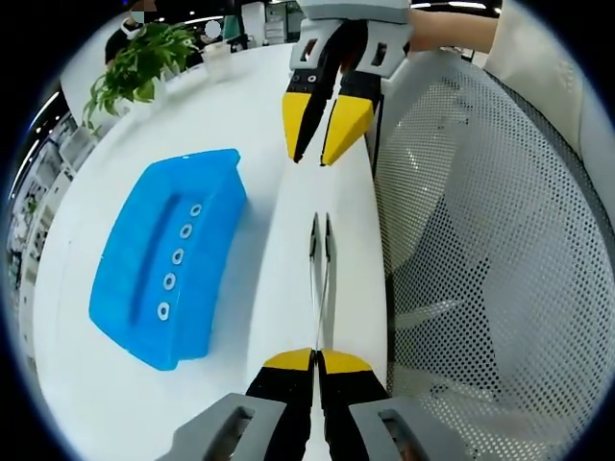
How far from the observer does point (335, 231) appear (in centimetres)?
16.9

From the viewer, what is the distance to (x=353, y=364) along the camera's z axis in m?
0.085

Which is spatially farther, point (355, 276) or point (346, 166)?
point (346, 166)

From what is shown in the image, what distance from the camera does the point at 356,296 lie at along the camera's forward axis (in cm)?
14.6

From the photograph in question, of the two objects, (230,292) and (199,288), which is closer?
(199,288)

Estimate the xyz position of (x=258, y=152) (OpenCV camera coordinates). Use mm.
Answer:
(-74, -120, 217)

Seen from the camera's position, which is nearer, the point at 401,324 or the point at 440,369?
the point at 440,369

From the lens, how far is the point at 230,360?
0.124 meters

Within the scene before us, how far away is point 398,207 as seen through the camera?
0.208m

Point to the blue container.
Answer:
(124, 254)

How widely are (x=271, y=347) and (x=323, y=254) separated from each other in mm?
81

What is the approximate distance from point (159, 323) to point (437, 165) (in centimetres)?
31.6

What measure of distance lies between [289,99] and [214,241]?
11.2 cm

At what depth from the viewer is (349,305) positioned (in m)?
0.143

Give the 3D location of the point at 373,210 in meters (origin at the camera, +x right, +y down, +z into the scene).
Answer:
(0.050, -0.037, 0.179)

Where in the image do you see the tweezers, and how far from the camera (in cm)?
(313, 248), 16.2 cm

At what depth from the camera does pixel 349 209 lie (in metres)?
0.179

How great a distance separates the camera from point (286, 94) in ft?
0.333

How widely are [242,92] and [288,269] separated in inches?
16.99
